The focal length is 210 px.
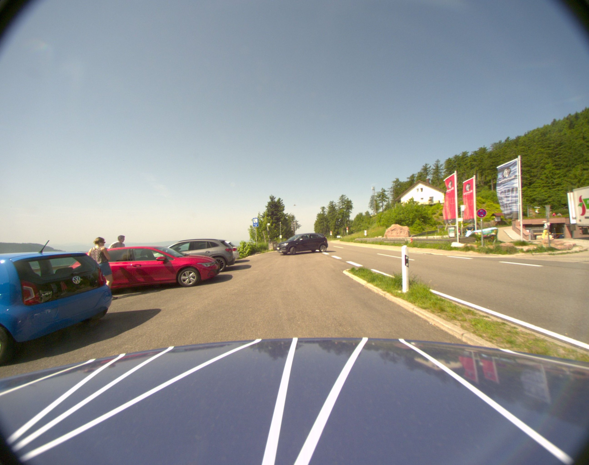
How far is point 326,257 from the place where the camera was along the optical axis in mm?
14353

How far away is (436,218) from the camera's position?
4292cm

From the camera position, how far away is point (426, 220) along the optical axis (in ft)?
134

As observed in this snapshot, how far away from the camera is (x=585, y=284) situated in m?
6.09

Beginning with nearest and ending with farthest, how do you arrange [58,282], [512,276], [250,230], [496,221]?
[58,282] → [512,276] → [250,230] → [496,221]

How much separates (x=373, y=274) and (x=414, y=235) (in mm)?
31764

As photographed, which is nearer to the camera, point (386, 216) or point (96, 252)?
point (96, 252)

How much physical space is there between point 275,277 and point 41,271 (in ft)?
19.6

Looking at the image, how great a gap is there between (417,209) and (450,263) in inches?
1321

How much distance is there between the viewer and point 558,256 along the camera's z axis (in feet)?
36.4

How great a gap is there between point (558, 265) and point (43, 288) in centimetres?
1658

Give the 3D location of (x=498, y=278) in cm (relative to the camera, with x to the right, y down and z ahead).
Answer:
(681, 148, 694)

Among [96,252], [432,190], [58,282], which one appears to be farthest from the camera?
[432,190]

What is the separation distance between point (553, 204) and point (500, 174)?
4145 inches

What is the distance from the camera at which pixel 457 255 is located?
14.2 m

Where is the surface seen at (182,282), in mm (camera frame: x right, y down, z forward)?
(-3593, 1500, 6543)

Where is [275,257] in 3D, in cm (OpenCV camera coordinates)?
(-151, 168, 1547)

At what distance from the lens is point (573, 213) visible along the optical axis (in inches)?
590

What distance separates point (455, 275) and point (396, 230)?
2817 centimetres

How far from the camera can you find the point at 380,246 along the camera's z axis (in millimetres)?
24829

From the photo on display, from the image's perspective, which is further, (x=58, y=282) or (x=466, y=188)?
(x=466, y=188)

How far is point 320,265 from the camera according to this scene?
10.7m
